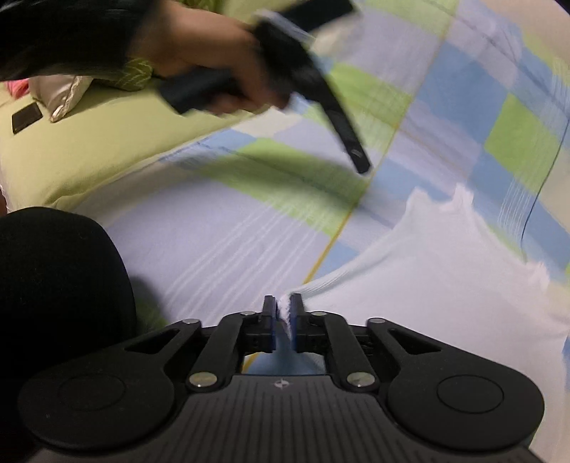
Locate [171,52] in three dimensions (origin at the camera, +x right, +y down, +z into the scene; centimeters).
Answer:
(-8.9, -15.1, 16.1)

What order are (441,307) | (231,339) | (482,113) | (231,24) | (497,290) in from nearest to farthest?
(231,339), (231,24), (441,307), (497,290), (482,113)

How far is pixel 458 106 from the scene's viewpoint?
1.140 ft

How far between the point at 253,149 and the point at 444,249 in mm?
265

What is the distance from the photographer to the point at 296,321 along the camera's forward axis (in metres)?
0.101

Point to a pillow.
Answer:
[63,95]

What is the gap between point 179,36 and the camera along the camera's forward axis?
0.493ft

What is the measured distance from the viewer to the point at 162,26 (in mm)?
139

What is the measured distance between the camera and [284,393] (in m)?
0.050

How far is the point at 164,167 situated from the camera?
0.256 metres

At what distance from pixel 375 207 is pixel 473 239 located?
0.178 m

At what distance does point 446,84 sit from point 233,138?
1.249 feet

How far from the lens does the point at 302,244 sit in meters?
0.213

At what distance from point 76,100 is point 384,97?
59.0cm

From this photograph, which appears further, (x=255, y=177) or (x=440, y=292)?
(x=255, y=177)

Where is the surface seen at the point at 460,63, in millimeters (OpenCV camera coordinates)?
(316, -308, 305)

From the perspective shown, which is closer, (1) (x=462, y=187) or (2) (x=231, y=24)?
(2) (x=231, y=24)

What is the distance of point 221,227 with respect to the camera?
0.679 feet

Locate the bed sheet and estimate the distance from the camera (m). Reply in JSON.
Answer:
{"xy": [231, 228], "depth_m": 0.208}

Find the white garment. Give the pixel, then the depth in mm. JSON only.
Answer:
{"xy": [445, 285], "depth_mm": 219}
